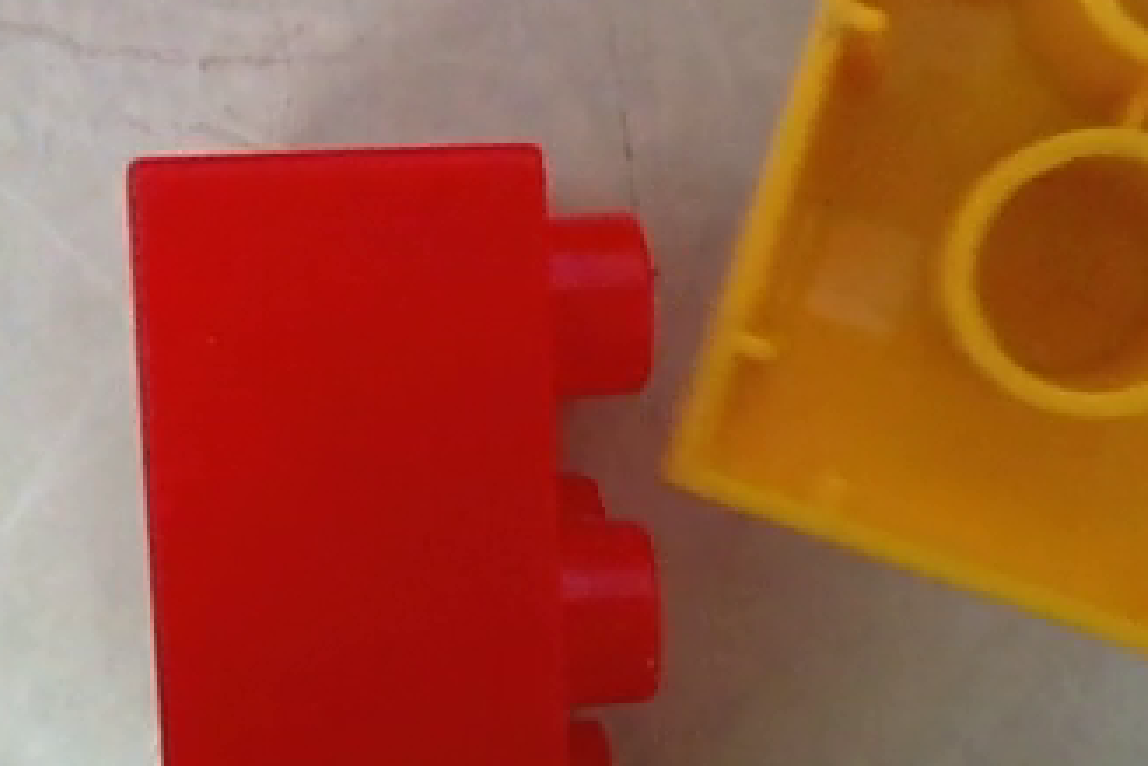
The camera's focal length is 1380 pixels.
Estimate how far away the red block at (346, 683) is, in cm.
6.7
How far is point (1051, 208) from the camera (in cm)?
7.9
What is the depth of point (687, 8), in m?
0.089
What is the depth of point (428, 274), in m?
0.064
